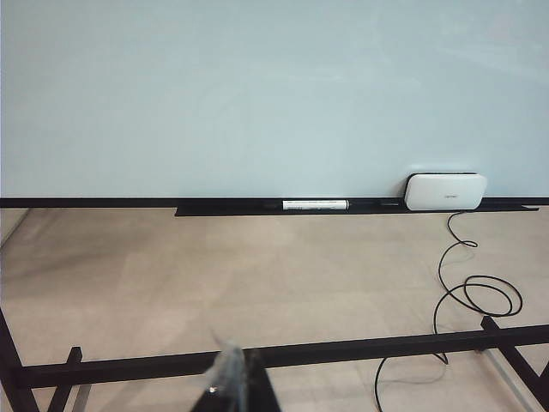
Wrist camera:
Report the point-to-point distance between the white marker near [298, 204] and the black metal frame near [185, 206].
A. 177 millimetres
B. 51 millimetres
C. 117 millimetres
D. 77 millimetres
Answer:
A
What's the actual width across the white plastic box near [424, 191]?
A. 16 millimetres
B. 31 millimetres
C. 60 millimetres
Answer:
C
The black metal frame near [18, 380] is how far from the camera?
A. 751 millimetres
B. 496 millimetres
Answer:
A
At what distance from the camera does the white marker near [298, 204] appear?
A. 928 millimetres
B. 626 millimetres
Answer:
B
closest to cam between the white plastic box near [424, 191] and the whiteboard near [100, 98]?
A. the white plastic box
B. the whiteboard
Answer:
B
